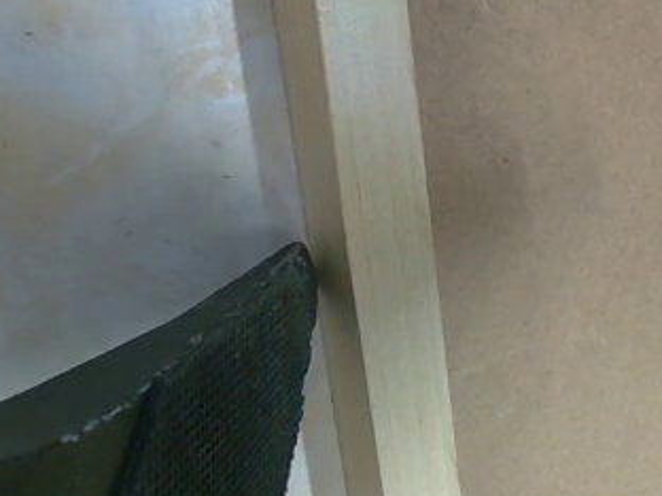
> depth of the spot at pixel (629, 155)
(in inches) Number only.
6.9
> Is the spot at pixel (408, 465) less than 2.8 inches from the camera? (yes/no)
no
> Which is nearer to us in this shot, the spot at pixel (510, 117) or the spot at pixel (94, 3)?
spot at pixel (94, 3)
> What's the distance to the spot at pixel (257, 200) from the camera position, in inches? Number only.
5.9
> Find the distance between the spot at pixel (510, 117) and the spot at pixel (408, 465). (in inches) Number only.
2.5
> What's the z-distance of the spot at pixel (416, 380) from the camera, in inches? Number only.
6.3
> What's the depth to the spot at pixel (478, 488), in inches? Number only.
7.1
